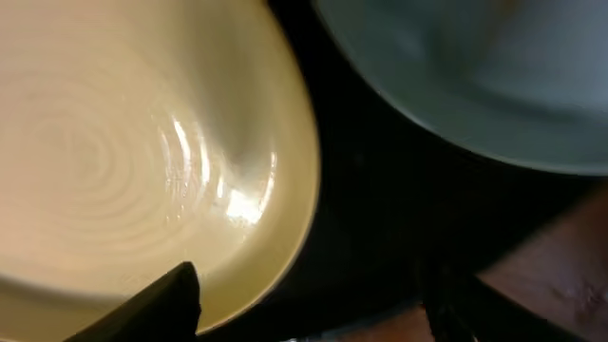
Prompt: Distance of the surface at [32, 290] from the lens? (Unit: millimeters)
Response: 143 millimeters

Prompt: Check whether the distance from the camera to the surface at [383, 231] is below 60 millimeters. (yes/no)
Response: no

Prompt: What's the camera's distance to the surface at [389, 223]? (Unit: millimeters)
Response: 139 millimeters

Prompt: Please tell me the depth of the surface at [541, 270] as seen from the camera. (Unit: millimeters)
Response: 165 millimeters

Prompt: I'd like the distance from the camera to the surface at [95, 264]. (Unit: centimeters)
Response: 14.0 centimeters

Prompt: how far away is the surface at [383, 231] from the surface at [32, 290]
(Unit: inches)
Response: 6.5 inches

